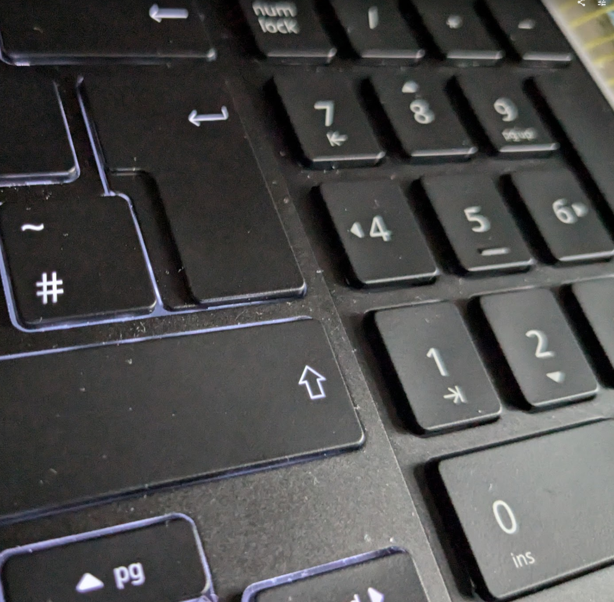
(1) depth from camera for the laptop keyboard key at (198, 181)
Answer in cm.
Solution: Roughly 12.3 cm.
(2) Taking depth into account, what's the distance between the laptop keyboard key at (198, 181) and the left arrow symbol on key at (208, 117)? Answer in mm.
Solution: Roughly 10 mm.
